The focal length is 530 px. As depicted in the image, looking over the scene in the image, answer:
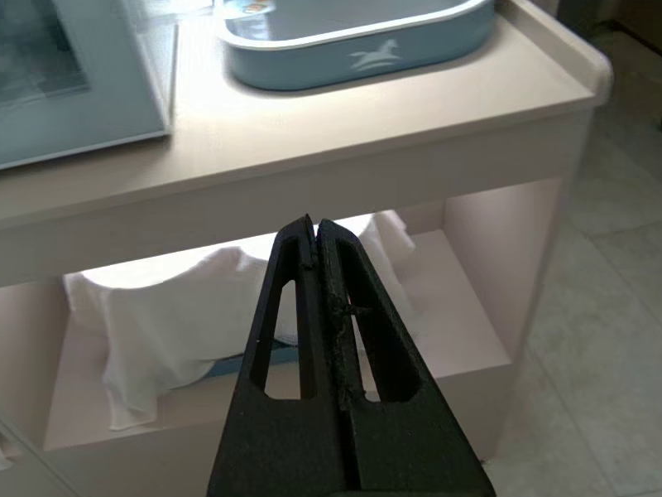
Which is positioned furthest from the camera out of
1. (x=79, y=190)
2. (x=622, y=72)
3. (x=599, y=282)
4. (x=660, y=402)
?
(x=622, y=72)

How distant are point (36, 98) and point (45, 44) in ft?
0.190

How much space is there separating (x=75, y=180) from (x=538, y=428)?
1125 mm

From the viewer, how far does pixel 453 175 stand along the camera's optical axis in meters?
0.605

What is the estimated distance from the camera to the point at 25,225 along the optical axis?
1.745 feet

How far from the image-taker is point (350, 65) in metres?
0.632

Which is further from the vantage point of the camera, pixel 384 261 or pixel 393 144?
pixel 384 261

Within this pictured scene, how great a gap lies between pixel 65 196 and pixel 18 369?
465 mm

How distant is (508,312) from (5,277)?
732 mm

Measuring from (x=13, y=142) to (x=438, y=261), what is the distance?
78.8 cm

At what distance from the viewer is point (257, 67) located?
0.636 meters

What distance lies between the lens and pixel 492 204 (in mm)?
869

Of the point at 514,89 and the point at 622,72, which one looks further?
the point at 622,72

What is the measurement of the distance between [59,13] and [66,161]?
162 mm

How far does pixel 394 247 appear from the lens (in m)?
0.901

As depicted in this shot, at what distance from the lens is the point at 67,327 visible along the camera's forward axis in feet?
3.401

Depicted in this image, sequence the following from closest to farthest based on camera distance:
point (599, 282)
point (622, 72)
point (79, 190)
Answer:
point (79, 190)
point (599, 282)
point (622, 72)

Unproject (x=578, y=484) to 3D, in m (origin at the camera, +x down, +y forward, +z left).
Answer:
(0.495, 1.166, -0.515)

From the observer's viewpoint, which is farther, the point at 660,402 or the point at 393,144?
the point at 660,402

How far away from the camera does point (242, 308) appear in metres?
0.838

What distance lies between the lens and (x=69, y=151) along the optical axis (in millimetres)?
563

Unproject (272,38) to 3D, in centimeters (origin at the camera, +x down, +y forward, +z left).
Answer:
(-27.2, 70.0, 7.8)

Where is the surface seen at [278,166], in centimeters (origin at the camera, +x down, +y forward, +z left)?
(-8.4, 54.9, 5.6)
